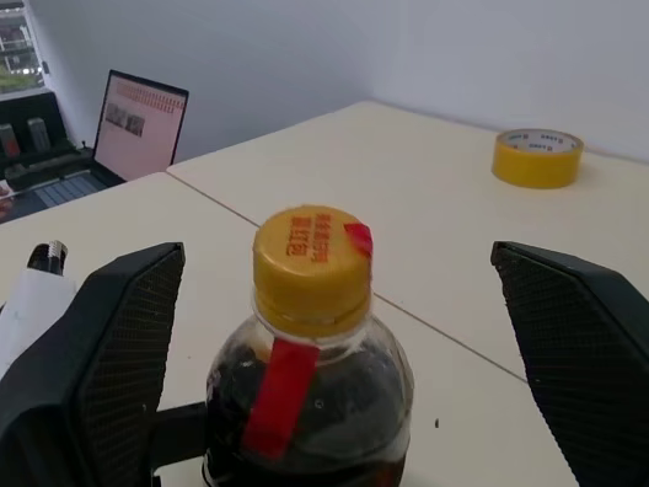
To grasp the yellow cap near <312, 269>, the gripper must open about 1.0 inches.
